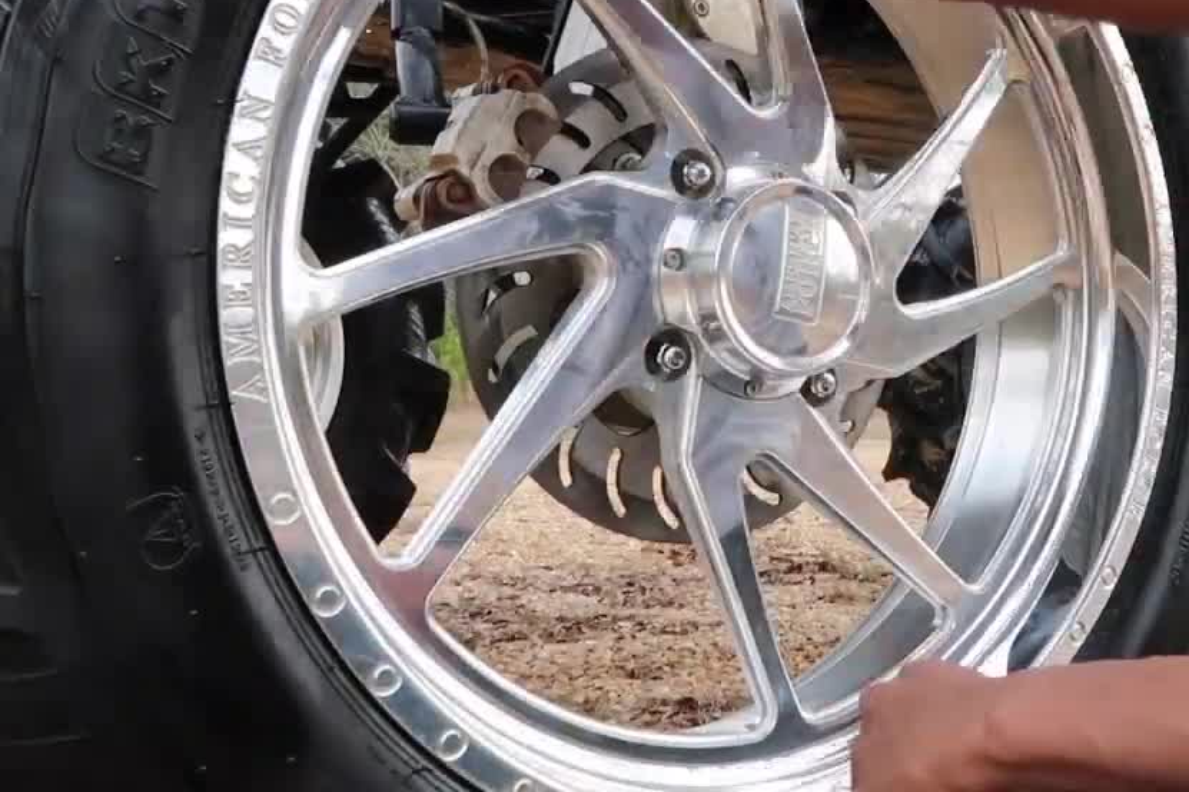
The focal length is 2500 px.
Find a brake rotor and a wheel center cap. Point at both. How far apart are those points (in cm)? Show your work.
Brake rotor: at (544, 295), depth ~ 159.7 cm
Wheel center cap: at (789, 279), depth ~ 148.0 cm
Offset across the image ~ 16.2 cm
Depth offset = 159.7 - 148.0 = 11.7 cm
Straight-line distance = sqrt(offset across the image**2 + depth offset**2) = sqrt(16.2**2 + 11.7**2) = 20.0 cm
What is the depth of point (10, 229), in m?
1.190
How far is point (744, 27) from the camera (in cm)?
159.5
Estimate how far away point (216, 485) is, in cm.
123.2
